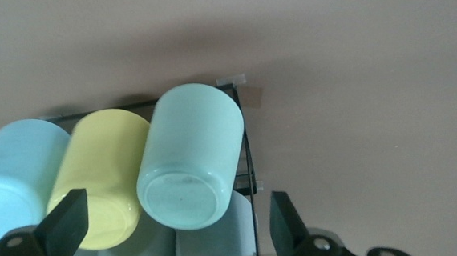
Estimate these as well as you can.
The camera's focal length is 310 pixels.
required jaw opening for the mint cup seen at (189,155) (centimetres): 6.2
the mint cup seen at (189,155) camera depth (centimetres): 18.7
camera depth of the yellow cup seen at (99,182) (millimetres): 193
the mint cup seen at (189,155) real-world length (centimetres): 10.1
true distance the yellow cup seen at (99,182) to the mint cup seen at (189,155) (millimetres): 59
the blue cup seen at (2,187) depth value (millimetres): 203
